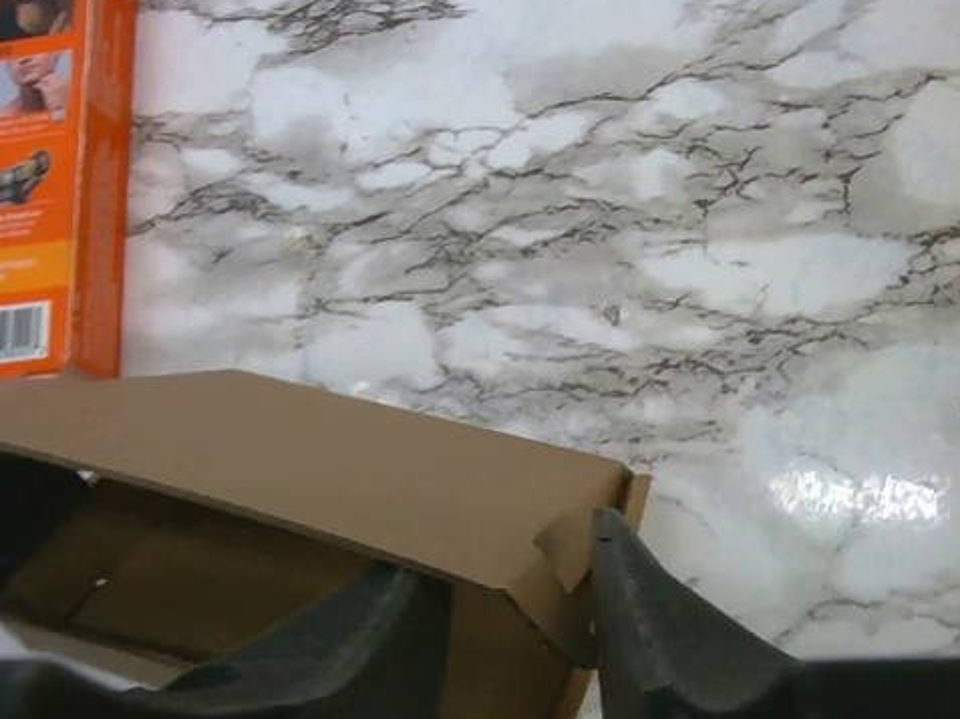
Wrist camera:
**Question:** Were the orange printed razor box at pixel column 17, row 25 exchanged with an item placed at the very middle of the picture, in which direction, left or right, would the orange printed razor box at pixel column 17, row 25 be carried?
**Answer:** right

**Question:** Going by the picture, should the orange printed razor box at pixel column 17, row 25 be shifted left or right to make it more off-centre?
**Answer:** left

